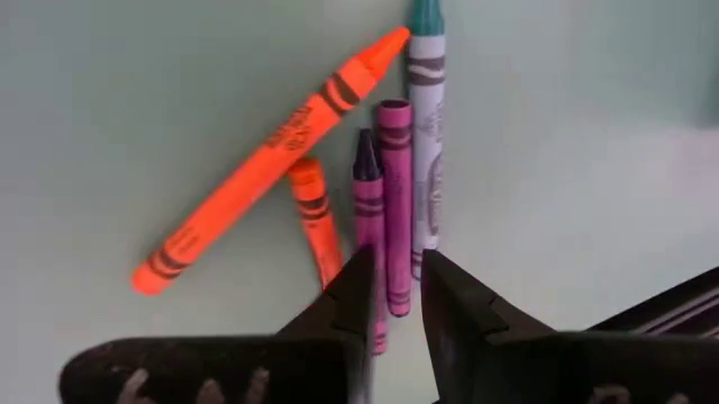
Input: does the gripper need to shift left to line up with the orange crayon at 271,147
Return a boolean.
Output: true
